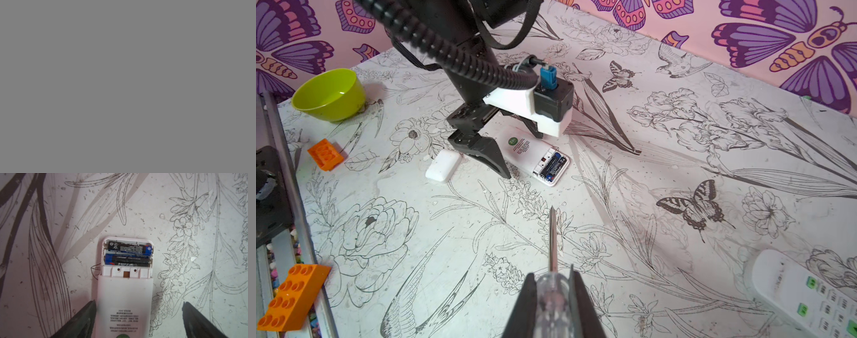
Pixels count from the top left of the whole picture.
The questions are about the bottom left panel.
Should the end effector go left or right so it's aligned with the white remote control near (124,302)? left
